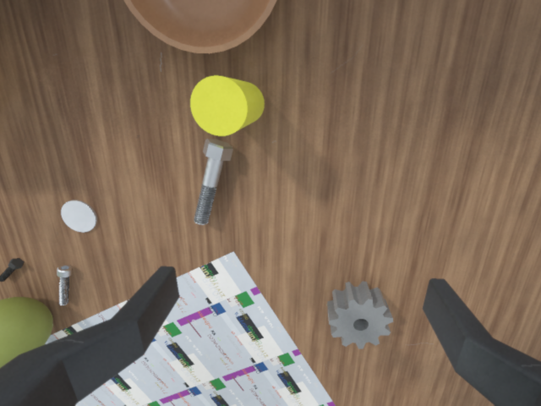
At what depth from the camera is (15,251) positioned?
0.24 meters

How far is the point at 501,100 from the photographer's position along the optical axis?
16.3cm

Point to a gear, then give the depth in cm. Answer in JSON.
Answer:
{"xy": [355, 309], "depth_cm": 20.2}

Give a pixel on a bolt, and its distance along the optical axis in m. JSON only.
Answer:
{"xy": [211, 176], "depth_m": 0.188}

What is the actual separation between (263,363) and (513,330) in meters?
0.21

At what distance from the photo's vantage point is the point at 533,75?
156 millimetres

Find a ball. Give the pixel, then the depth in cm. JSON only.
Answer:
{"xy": [5, 331], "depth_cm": 21.7}

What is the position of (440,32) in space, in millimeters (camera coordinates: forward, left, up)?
(155, -97, 96)

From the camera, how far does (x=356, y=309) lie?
0.20m

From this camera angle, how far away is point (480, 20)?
151mm

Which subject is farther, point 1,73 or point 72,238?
point 72,238

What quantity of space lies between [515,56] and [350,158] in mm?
109

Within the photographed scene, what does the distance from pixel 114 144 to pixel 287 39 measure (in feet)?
0.43

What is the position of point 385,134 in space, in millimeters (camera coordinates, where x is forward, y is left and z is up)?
(178, -74, 43)

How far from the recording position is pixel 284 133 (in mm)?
185

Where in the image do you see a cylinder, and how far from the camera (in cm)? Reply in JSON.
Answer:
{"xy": [226, 104], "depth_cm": 12.7}

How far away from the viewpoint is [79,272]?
0.24 metres

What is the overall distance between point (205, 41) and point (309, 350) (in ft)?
0.80

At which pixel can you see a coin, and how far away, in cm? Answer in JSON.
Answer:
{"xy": [79, 216], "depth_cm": 22.1}

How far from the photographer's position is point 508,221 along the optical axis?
188mm
